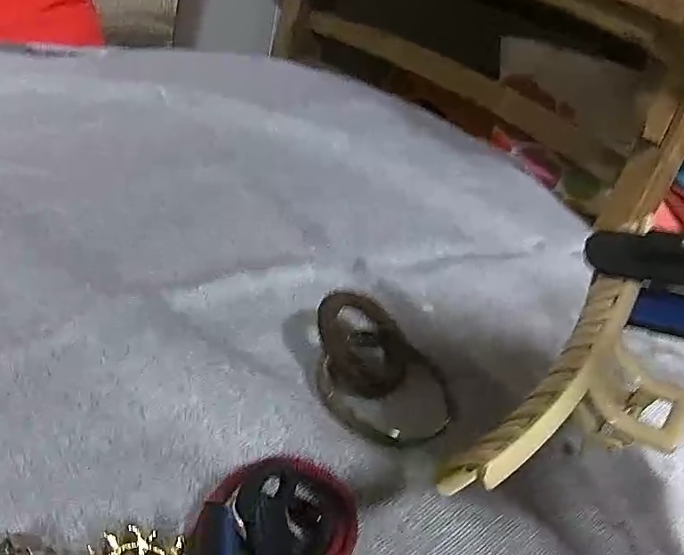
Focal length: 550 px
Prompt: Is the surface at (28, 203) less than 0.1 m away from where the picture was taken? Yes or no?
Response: No.

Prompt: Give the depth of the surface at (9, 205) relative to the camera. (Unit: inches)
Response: ~10.6 in.

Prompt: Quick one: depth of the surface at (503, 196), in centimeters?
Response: ~46.3 cm.

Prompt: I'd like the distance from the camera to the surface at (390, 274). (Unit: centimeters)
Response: ~30.8 cm.

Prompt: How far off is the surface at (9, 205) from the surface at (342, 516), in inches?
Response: ~9.7 in.

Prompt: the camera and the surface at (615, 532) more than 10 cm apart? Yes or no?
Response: Yes.

